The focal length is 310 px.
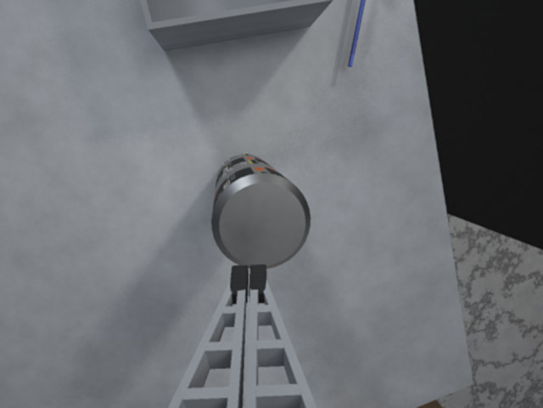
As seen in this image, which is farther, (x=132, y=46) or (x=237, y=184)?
(x=132, y=46)

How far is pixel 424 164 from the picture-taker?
31.3cm

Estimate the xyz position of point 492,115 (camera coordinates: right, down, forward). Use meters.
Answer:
(0.438, -0.176, 0.618)

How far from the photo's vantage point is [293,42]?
0.268m

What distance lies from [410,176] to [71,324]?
35.9 centimetres

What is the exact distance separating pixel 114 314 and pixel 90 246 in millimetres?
72

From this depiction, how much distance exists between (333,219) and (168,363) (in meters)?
0.224

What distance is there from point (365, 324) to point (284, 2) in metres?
0.317

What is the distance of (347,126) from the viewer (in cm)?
29.2

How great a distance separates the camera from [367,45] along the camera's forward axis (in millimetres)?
278

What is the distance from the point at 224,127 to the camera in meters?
0.276

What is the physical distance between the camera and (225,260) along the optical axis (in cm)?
30.5

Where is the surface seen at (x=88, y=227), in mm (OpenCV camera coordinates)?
(-163, 21, 278)

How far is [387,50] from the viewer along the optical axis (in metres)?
0.282

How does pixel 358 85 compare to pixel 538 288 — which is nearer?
pixel 358 85

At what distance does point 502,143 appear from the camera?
616mm

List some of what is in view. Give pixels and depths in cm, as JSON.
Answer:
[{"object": "can", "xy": [258, 213], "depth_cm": 15.9}]

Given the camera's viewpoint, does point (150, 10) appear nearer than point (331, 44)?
Yes
